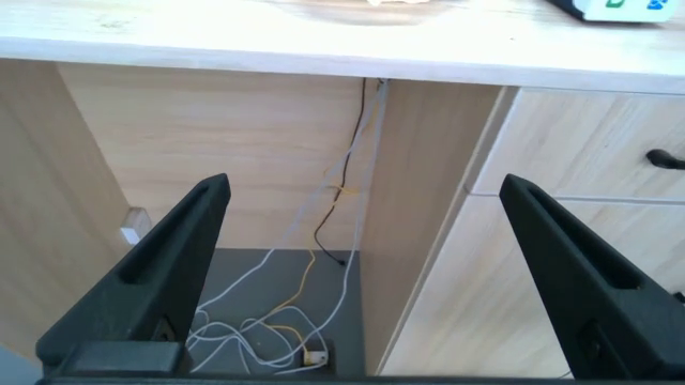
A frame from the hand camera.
Q: Estimate, in the real 3D scene, the distance from the surface at x=435, y=321 to the surface at x=473, y=336. Measure in mm. No need to be exact.
A: 108
Q: depth from camera for the surface at x=84, y=114
Measure in mm. No need to be exact.
A: 837
Q: Nearer to camera: the surface at x=516, y=340, or the surface at x=319, y=338?
A: surface at x=516, y=340
